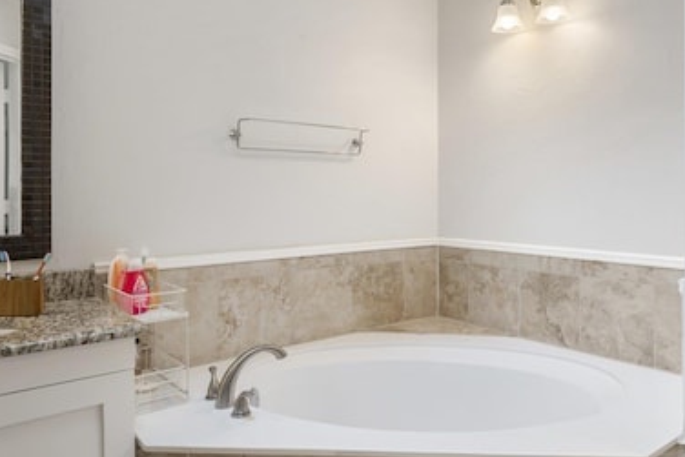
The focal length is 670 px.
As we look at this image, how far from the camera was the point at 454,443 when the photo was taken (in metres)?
1.95

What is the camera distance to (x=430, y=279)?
11.3 ft

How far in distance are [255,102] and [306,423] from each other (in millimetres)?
1351

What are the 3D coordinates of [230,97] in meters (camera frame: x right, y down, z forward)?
(-0.45, -0.54, 2.79)

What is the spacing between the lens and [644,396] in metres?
2.24

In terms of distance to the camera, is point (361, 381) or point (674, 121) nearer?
point (674, 121)

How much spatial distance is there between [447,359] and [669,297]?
0.94 m

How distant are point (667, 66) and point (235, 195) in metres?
1.79

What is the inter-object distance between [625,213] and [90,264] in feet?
6.60

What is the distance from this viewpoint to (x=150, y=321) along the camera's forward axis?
230 cm

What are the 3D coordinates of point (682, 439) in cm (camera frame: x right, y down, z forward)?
(99, 62, 191)

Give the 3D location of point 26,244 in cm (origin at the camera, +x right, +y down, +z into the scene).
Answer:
(-101, 5, 233)

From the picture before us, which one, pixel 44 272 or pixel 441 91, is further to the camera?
pixel 441 91

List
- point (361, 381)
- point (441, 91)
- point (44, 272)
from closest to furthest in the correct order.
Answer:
point (44, 272)
point (361, 381)
point (441, 91)

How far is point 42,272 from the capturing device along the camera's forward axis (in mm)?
2291

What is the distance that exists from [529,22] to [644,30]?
55 centimetres

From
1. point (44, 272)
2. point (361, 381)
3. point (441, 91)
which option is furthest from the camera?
point (441, 91)

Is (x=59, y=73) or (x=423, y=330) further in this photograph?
(x=423, y=330)

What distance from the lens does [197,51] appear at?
2683 millimetres

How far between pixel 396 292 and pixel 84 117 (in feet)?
5.25

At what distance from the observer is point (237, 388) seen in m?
2.61

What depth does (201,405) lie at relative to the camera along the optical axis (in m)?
2.34

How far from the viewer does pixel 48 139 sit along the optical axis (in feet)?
7.72
